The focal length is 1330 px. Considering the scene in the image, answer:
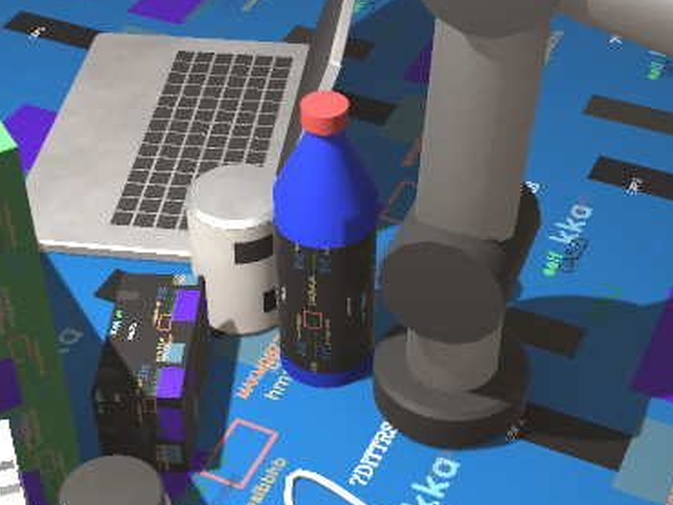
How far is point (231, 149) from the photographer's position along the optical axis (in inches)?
45.47

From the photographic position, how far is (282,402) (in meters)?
0.943

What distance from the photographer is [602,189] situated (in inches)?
44.45

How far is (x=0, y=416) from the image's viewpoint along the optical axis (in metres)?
0.781

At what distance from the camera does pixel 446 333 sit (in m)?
0.850

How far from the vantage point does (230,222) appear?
925mm

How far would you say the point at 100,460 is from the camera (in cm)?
74.6
